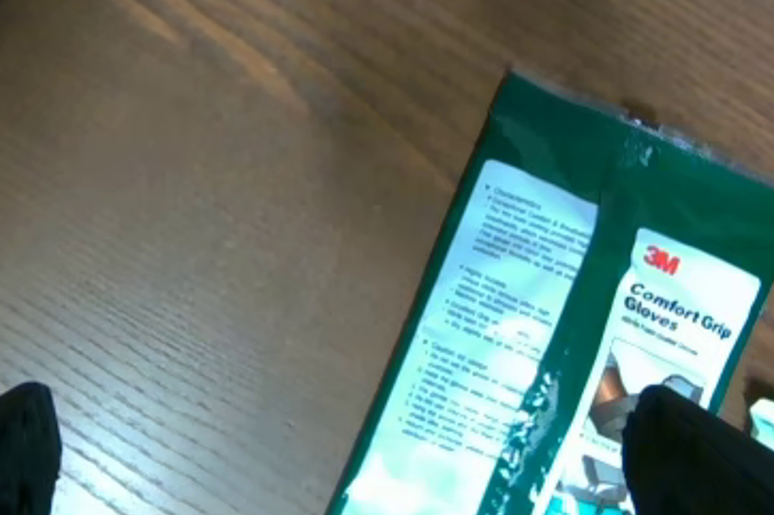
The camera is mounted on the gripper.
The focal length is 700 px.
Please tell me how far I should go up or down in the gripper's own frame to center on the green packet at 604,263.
0.084m down
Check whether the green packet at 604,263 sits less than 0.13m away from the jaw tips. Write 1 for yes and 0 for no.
0
